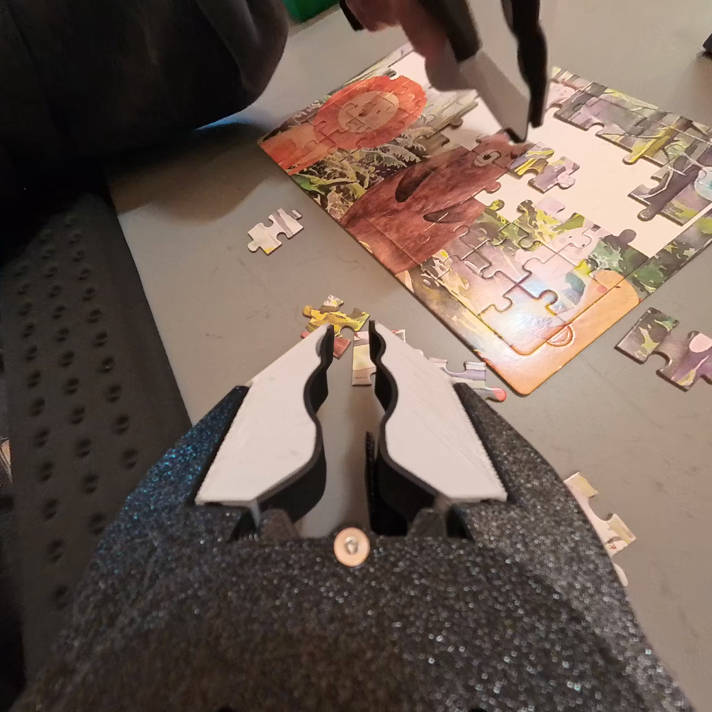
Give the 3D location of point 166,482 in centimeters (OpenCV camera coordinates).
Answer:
(-4.2, 2.8, 6.6)

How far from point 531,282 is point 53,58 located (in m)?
0.328

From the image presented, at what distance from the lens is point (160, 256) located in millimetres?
241

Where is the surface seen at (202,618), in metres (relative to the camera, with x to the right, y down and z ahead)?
(-0.022, 0.038, 0.044)

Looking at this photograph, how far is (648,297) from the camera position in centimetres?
16.2

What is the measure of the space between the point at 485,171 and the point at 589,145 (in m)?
0.069

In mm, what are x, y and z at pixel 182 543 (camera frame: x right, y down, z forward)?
(-32, 35, 56)

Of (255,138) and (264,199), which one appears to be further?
(255,138)

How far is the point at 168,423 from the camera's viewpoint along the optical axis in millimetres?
171

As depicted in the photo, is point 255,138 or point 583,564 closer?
point 583,564

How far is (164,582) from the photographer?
1.86 inches

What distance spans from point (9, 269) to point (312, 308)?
0.821ft

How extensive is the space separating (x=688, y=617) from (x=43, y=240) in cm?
44.5

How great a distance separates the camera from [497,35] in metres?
0.154

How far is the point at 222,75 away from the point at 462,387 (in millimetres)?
275

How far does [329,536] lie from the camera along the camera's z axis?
147mm

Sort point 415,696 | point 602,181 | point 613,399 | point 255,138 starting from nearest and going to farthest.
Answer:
point 415,696
point 613,399
point 602,181
point 255,138

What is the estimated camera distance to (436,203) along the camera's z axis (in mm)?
210

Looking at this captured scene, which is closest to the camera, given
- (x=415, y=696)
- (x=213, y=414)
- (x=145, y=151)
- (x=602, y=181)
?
(x=415, y=696)

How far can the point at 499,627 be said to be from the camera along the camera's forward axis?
43 mm

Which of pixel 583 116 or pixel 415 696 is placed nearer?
pixel 415 696

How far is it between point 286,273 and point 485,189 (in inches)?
5.92

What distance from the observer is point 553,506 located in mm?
61
